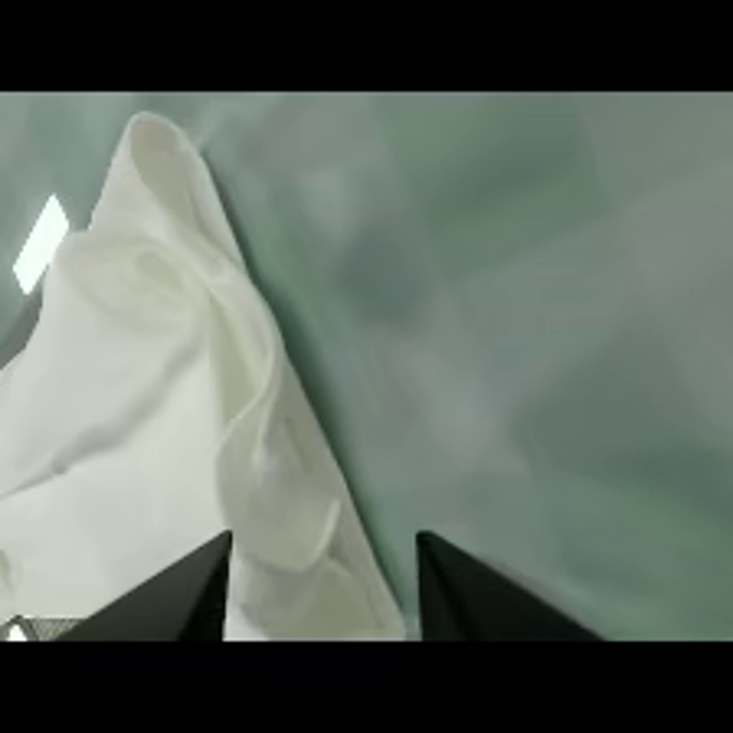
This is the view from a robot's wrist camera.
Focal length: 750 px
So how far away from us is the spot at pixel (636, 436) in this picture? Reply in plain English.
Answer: The distance from the camera to the spot at pixel (636, 436) is 137mm.
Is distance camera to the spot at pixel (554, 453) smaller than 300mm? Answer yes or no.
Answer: Yes.
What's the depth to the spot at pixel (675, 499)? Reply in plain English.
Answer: In this image, the depth of the spot at pixel (675, 499) is roughly 135mm.
